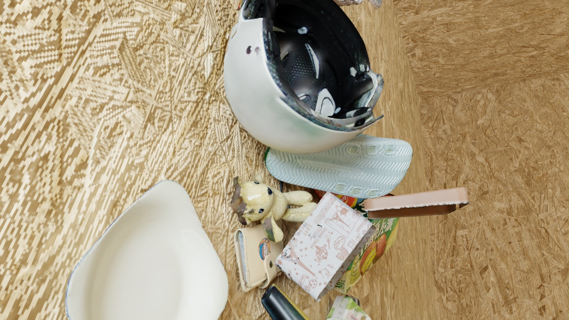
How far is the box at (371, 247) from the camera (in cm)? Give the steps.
Edges: (313, 296), (460, 188)
Actual size ≈ 27.2 cm
Apparent size = √((460 − 313)² + (296 − 188)²) = 182 px
Focal length ≈ 410 px
Distance = focal length × actual size / apparent size = 410 × 27.2 / 182 = 61.3 cm
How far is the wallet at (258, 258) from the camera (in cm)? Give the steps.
Edges: (260, 224), (260, 288)
Actual size ≈ 8.9 cm
Apparent size = 288 − 224 = 64 px
Distance = focal length × actual size / apparent size = 410 × 8.9 / 64 = 57.0 cm
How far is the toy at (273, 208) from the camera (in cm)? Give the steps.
Edges: (233, 179), (315, 208)
Actual size ≈ 12.1 cm
Apparent size = √((315 − 233)² + (208 − 179)²) = 87 px
Distance = focal length × actual size / apparent size = 410 × 12.1 / 87 = 57.0 cm
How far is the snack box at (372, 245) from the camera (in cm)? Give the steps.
Edges: (364, 199), (344, 293)
Actual size ≈ 19.4 cm
Apparent size = √((364 − 344)² + (293 − 199)²) = 96 px
Distance = focal length × actual size / apparent size = 410 × 19.4 / 96 = 82.9 cm
